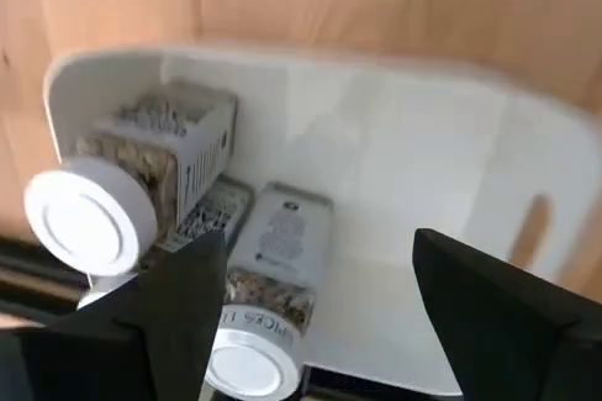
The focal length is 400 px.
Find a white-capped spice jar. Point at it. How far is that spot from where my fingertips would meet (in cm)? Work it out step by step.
Where the fingertips would meet: pixel (316, 253), depth ≈ 11.0 cm
White-capped spice jar: pixel (107, 204), depth ≈ 12.9 cm
Forward = object depth − fingertip depth = 12.9 − 11.0 = 1.9 cm
Right of the fingertips ≈ -6.6 cm
Down from the fingertips ≈ -1.2 cm
Straight-line distance = √(forward² + right² + down²) = √(1.9² + (-6.6)² + (-1.2)²) = 7.0 cm
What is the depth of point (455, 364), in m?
0.09
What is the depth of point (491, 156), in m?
0.20
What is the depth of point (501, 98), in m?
0.19
